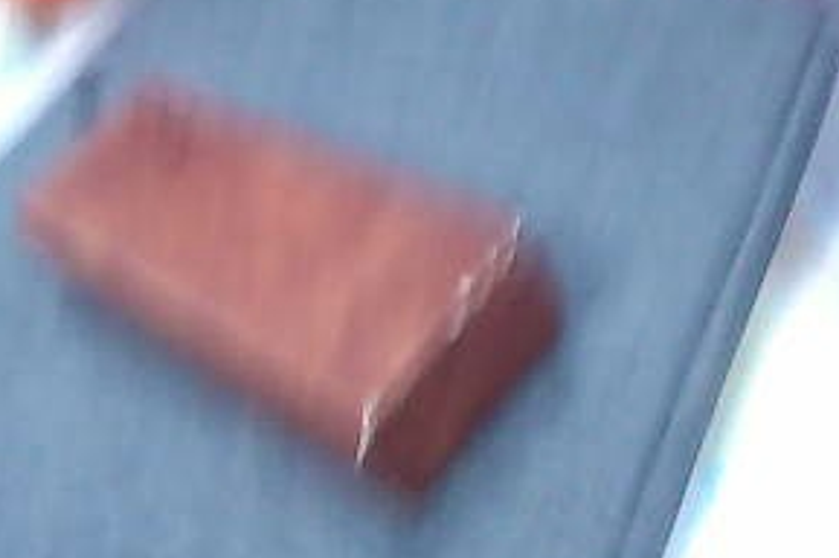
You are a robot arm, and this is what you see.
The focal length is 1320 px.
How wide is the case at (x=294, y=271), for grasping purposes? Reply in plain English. A gripper closing on the case at (x=294, y=271) needs an opening of about 6.7 cm.
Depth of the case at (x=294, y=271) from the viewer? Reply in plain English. The z-distance from the camera to the case at (x=294, y=271) is 32.5 cm.
